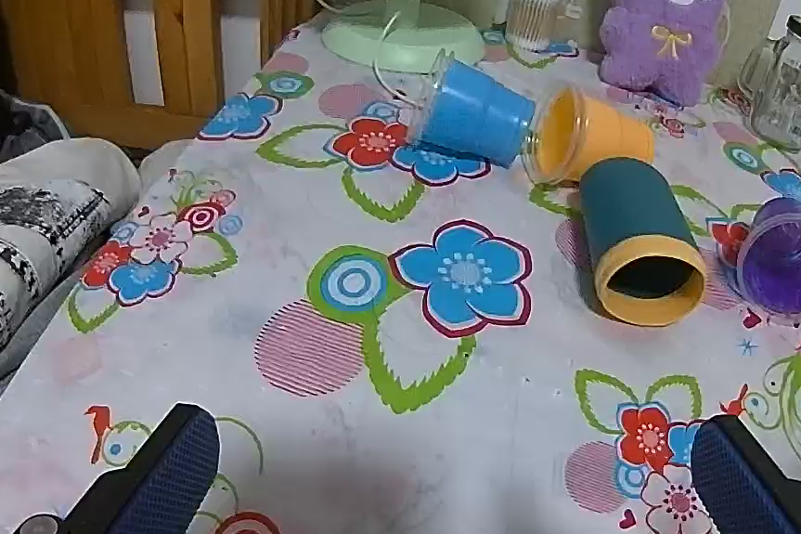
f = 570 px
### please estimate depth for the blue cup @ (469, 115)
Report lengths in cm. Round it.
approximately 40 cm

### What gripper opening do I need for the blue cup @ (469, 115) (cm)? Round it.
approximately 8 cm

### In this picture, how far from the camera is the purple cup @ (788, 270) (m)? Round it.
approximately 0.36 m

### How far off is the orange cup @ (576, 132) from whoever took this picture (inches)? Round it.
approximately 15 in

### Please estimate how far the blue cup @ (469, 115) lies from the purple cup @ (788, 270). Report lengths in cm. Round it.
approximately 26 cm

